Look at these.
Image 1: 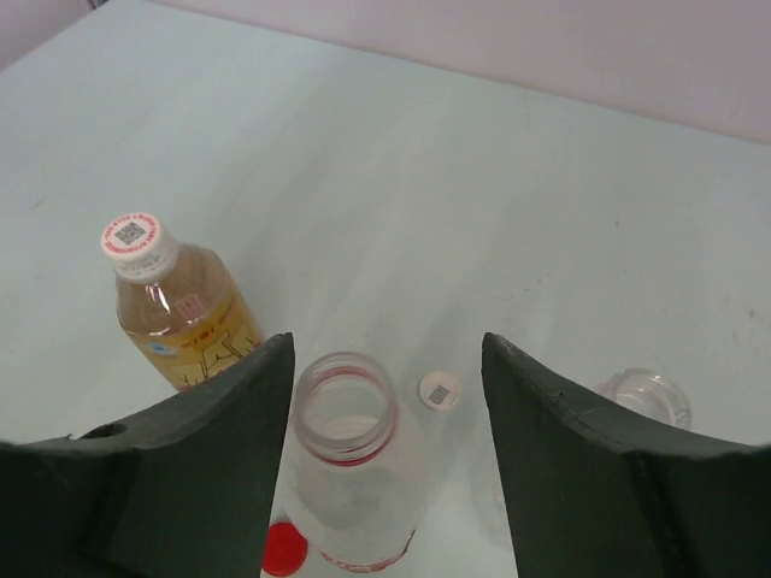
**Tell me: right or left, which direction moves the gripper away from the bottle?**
right

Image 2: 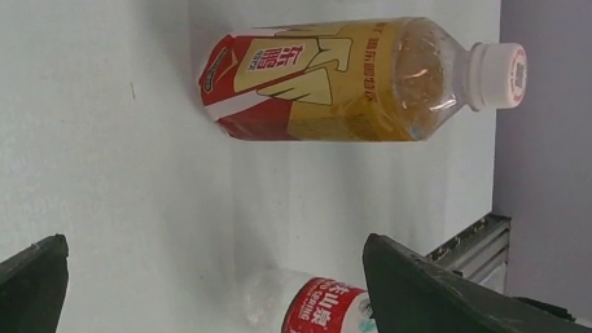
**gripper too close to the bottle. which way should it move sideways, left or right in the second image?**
left

